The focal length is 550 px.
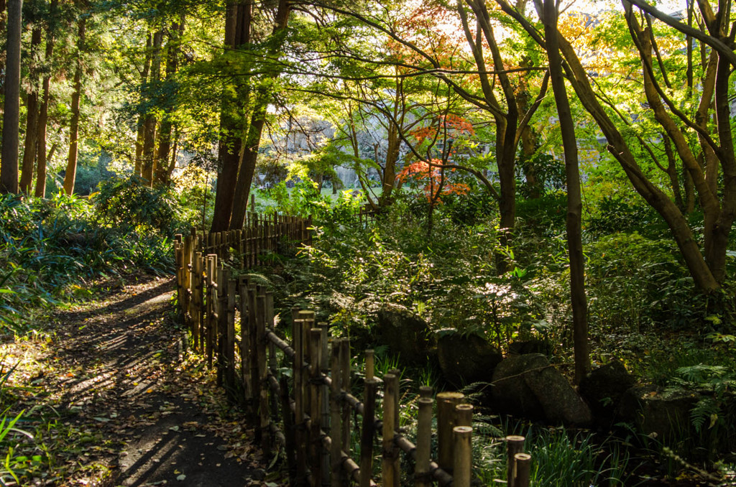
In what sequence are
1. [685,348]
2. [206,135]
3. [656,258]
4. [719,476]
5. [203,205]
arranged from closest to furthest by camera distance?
[719,476], [685,348], [656,258], [206,135], [203,205]

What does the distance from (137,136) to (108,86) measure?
6.27 ft

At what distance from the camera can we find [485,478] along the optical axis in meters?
3.11

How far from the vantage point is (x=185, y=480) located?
3.47m

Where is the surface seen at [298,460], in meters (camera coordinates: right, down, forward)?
(-0.41, 1.29, 3.25)

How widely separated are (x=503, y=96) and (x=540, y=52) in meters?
4.24

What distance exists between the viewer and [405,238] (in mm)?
8734

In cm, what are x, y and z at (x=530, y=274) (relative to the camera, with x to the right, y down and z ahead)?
(203, 39, 681)

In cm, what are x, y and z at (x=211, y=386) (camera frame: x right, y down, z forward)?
(-143, 131, 497)

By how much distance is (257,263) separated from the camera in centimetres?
959

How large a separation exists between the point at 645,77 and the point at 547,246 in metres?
2.63

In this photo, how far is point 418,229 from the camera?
382 inches

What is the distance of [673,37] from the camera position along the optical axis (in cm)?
1016

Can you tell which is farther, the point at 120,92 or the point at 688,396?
the point at 120,92

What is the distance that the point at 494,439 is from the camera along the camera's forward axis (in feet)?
13.2

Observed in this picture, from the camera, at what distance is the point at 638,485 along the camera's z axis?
3.53 metres

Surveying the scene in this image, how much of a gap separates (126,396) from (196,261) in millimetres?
1702

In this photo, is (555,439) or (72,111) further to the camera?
(72,111)

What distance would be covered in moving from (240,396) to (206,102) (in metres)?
6.50

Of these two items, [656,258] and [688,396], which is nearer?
[688,396]

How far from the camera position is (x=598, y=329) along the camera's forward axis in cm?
534

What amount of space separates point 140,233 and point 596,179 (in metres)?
9.52

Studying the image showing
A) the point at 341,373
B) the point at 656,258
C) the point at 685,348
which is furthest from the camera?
the point at 656,258
